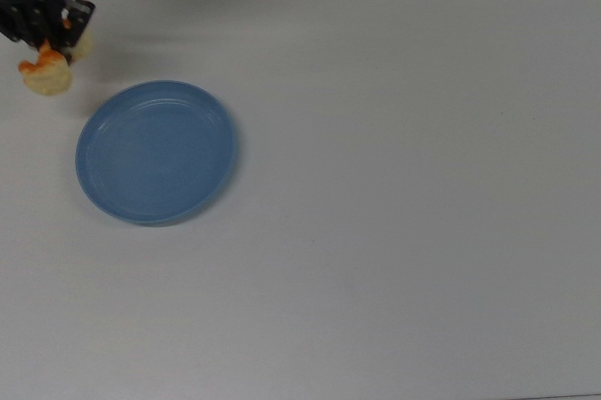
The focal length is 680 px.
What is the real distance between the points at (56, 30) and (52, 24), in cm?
1.3
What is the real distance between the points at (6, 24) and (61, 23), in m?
0.058
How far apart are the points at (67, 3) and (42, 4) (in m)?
0.026
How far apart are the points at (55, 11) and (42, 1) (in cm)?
1.7
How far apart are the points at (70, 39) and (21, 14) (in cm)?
5.6
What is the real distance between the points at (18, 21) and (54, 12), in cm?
4.5
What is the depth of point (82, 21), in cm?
75.5
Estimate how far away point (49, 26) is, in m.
0.762
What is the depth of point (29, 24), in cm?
77.1
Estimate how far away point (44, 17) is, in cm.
75.0
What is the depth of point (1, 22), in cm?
77.0
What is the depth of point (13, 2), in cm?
70.7
